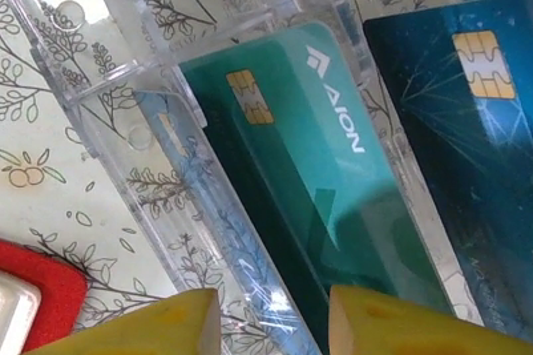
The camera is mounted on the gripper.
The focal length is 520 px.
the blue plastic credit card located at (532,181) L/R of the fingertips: Right
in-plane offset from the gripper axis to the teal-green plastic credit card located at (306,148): Right 5 millimeters and up 29 millimeters
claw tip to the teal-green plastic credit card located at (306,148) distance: 31 millimeters
